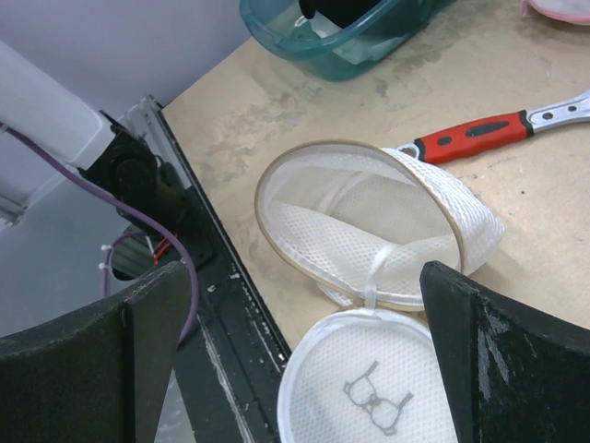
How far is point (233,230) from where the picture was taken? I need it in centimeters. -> around 49 cm
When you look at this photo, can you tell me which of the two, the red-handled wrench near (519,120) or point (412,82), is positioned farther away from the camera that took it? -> point (412,82)
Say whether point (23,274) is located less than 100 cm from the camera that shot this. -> yes
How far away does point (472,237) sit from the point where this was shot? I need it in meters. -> around 0.28 m
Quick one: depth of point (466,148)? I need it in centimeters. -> around 39 cm
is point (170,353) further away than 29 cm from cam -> no
